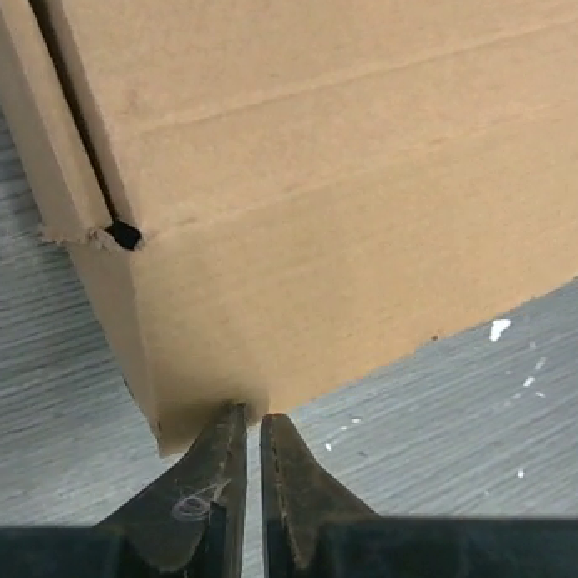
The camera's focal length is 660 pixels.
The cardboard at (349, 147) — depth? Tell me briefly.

Somewhere near 13.1 centimeters.

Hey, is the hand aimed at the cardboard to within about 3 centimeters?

No.

